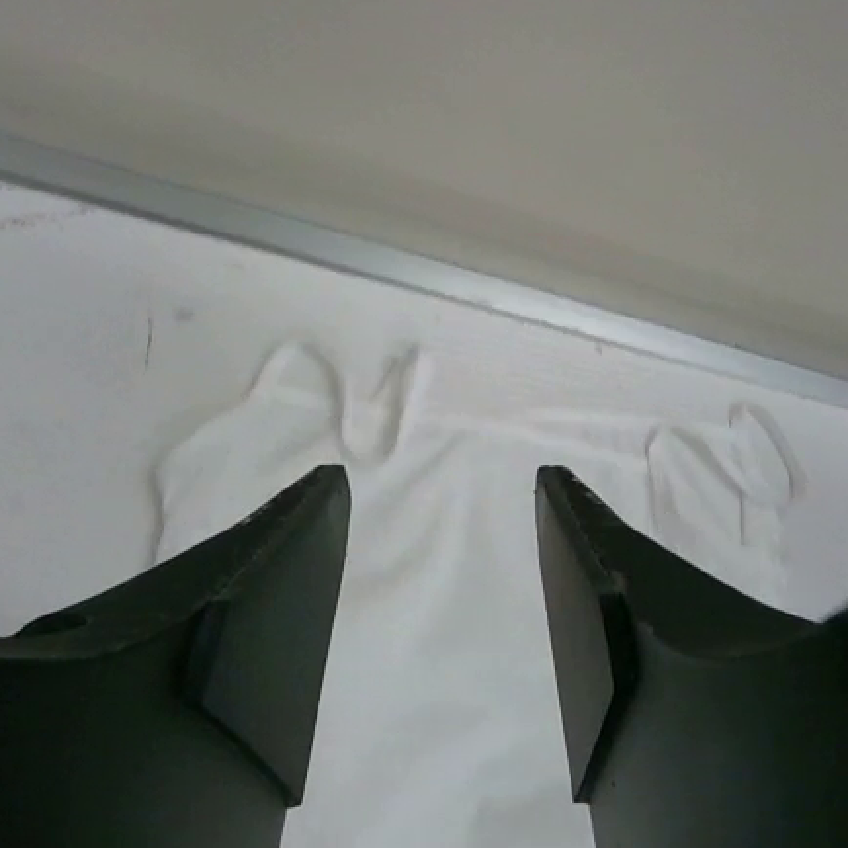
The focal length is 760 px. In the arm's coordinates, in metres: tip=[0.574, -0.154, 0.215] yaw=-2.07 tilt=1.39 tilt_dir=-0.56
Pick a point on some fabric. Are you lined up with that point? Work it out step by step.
Fabric: pixel (440, 739)
Spot straight below the gripper: (297, 652)
Offset right in the image ≈ 0.061 m
Offset up in the image ≈ -0.030 m
Image right, in the arm's axes = (cos(yaw), sin(yaw)) = (cos(-2.07), sin(-2.07)) = (-0.479, -0.878)
Image up, in the arm's axes = (-sin(yaw), cos(yaw)) = (0.878, -0.479)
Move = offset right × image right + offset up × image up = 0.061 × (-0.479, -0.878) + (-0.030) × (0.878, -0.479) = (-0.056, -0.039) m
New position = tip + move = (0.574, -0.154) + (-0.056, -0.039) = (0.518, -0.193) m
Distance to move = √((-0.056)² + (-0.039)²) = 0.068 m
Lined up (within 0.02 m)? 0.068 ≥ 0.02, so no
